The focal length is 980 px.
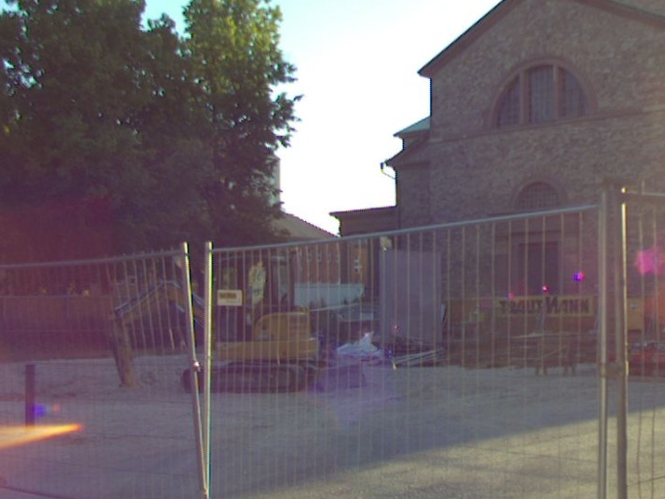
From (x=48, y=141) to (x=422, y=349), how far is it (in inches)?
872

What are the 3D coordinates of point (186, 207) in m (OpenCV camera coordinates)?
(-5.47, -1.51, 37.96)

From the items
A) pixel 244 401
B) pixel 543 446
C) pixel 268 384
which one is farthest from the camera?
pixel 268 384

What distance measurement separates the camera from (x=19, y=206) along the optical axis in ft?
123

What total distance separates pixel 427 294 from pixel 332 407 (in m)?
18.4

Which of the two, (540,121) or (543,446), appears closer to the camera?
(543,446)

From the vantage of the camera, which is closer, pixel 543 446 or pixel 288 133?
pixel 543 446

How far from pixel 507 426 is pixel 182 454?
3.89 meters

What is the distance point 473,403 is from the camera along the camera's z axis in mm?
15356

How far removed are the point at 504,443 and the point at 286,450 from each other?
2238mm

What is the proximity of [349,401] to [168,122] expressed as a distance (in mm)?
39623

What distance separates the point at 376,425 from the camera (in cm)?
1186

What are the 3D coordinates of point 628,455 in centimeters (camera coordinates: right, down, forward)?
(285, 192, 908)

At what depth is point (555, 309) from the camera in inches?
1740

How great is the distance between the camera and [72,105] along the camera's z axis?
39.8 meters

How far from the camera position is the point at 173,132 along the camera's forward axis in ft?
176

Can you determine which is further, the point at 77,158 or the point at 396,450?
the point at 77,158

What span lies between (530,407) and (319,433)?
4159mm

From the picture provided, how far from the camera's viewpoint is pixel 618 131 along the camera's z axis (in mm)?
51241

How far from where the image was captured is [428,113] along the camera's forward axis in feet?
198

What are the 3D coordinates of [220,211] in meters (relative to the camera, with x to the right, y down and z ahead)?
(-6.87, -2.26, 62.30)

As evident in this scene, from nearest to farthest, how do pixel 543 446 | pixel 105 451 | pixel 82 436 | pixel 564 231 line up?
1. pixel 543 446
2. pixel 105 451
3. pixel 82 436
4. pixel 564 231

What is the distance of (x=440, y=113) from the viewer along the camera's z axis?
197ft
